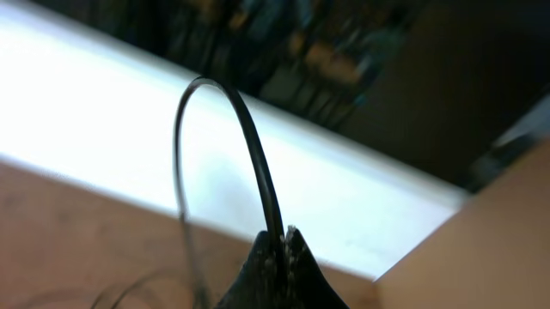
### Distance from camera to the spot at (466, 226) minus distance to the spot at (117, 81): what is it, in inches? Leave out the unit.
5.0

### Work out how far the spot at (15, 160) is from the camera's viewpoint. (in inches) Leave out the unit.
27.0

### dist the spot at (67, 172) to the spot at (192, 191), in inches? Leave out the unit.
12.5

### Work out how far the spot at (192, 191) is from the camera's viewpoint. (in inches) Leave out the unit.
28.1

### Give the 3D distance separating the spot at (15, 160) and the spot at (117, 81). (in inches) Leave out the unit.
15.5

